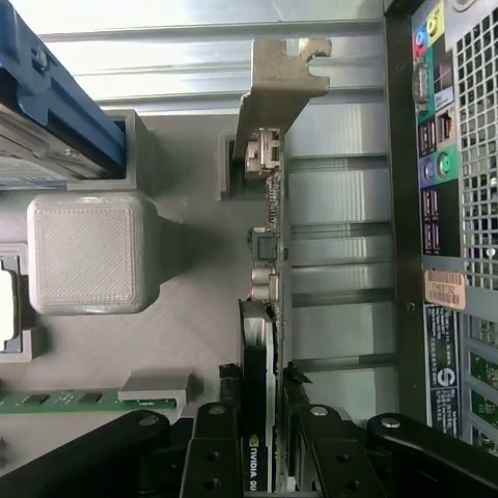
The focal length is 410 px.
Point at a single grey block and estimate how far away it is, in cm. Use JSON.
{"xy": [93, 253], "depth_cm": 9.5}
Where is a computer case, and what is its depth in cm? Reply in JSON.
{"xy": [492, 206], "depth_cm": 16.8}
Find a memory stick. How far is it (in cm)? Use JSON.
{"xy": [24, 404], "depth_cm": 21.7}
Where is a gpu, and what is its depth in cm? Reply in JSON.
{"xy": [268, 249], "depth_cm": 14.9}
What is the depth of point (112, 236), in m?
0.095
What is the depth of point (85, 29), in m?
0.238
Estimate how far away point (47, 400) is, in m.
0.221
